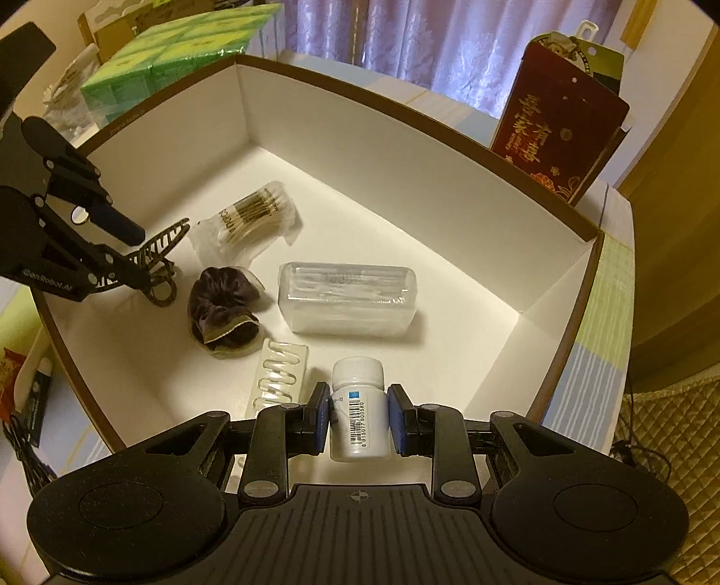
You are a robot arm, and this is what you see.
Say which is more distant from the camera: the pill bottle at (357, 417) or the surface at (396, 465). surface at (396, 465)
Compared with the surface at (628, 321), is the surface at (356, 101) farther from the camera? No.
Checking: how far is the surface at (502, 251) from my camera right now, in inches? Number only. 8.9
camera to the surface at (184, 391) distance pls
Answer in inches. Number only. 8.5
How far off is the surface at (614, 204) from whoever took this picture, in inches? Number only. 13.5
